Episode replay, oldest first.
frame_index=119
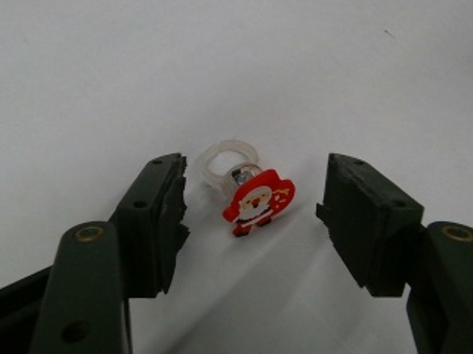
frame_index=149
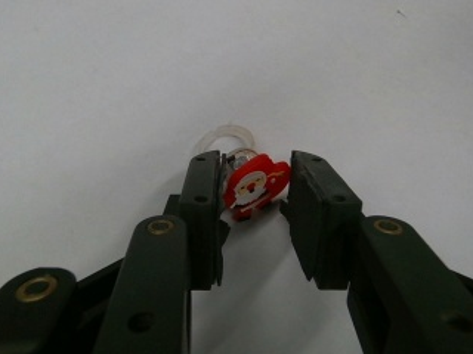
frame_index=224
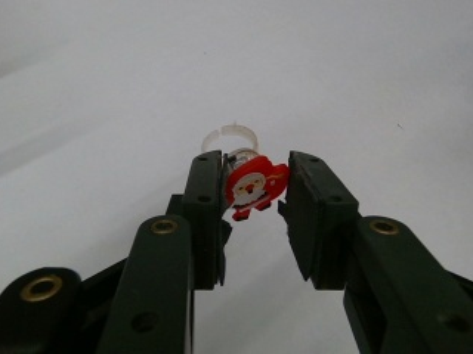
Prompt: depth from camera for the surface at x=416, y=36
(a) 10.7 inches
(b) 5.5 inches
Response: a

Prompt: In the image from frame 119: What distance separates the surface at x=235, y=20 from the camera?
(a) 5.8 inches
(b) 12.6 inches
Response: a

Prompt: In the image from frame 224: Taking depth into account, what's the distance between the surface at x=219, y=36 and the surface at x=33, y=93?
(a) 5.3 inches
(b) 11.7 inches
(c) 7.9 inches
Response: a

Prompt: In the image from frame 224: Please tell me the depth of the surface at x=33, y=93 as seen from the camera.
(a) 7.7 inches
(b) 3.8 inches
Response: a

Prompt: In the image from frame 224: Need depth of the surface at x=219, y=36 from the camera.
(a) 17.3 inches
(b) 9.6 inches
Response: b

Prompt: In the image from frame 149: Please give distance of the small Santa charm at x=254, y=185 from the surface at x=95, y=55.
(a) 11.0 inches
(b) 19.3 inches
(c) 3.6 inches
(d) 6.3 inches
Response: c

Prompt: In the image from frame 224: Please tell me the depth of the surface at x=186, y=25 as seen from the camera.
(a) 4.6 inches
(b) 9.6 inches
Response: b

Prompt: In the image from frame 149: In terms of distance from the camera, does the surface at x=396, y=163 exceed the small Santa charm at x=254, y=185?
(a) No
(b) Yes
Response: b

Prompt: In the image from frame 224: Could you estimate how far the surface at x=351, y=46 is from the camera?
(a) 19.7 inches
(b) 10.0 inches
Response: b

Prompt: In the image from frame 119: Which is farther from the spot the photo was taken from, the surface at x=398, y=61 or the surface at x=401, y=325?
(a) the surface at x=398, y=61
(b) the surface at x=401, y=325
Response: a

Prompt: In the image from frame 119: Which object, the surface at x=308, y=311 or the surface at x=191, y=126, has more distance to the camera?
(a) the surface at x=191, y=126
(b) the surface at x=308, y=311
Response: a

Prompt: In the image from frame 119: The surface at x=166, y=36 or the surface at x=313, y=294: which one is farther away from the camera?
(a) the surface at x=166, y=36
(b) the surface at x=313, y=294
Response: a

